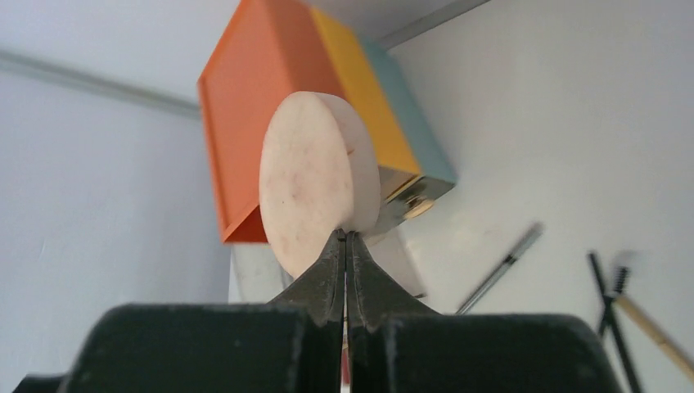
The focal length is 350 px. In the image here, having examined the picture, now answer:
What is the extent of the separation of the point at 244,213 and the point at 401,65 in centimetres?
31.4

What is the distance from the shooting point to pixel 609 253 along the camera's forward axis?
0.995 ft

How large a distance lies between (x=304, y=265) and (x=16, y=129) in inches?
29.13

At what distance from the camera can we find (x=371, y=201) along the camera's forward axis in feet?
0.45

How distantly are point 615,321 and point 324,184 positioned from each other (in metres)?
0.30

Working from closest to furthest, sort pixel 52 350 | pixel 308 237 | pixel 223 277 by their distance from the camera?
1. pixel 308 237
2. pixel 52 350
3. pixel 223 277

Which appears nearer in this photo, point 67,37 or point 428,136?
point 428,136

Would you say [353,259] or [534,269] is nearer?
[353,259]

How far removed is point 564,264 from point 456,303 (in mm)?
122

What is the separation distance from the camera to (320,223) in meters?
0.15

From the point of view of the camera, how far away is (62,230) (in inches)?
25.53

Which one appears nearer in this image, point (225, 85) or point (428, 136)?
point (225, 85)

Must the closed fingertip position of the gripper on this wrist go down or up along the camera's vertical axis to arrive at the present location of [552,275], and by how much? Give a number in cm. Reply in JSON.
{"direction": "down", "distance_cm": 5.8}

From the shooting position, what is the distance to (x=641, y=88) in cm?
30.0

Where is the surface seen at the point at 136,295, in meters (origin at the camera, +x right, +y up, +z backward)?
(-0.442, -0.205, -0.723)

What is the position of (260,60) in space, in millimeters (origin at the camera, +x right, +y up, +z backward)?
(-87, 133, -344)

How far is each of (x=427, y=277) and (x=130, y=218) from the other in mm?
629

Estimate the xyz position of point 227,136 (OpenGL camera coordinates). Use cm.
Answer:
(-13.3, 6.5, -38.0)

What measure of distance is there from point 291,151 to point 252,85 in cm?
22.2

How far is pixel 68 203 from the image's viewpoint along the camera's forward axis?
0.66m

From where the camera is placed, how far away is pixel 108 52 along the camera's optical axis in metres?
0.59

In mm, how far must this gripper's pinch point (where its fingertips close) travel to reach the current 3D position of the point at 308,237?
18

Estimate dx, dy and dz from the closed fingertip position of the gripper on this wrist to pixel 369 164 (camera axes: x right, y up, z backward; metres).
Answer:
(0.009, 0.029, 0.015)

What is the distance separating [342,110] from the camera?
0.14m

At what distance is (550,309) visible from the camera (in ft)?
1.08

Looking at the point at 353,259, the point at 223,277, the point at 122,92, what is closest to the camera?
the point at 353,259

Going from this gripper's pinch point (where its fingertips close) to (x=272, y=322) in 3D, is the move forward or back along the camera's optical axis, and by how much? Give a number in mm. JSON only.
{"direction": "back", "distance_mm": 117}
